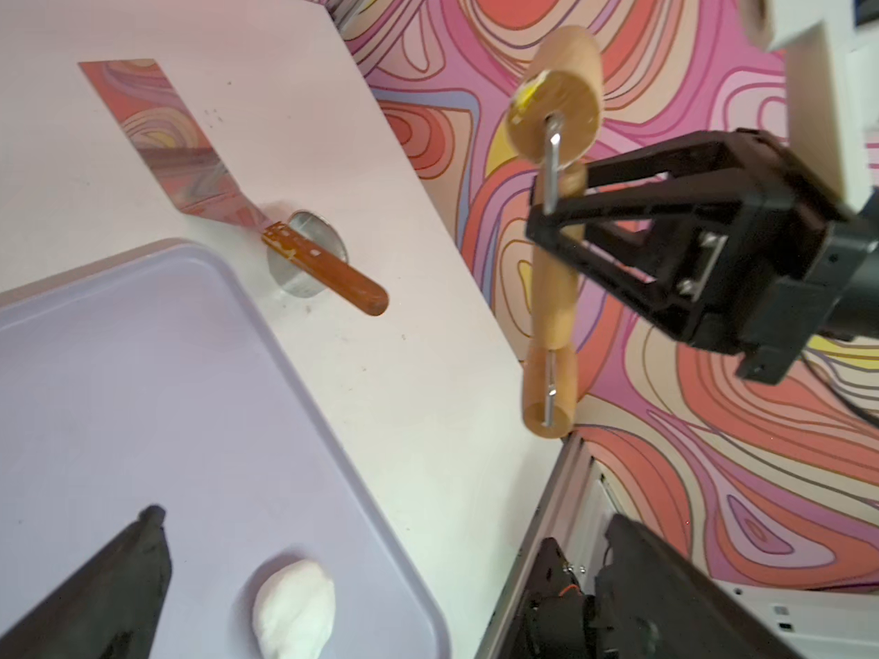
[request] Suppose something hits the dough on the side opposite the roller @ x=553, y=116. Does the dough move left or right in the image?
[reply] right
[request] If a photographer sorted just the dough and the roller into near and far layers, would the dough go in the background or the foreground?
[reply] the background
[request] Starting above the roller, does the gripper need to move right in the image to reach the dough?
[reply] no
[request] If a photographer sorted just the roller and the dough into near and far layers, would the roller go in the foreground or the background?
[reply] the foreground
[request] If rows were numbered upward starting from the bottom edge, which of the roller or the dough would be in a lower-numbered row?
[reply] the dough
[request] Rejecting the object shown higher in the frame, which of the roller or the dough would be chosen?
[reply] the dough
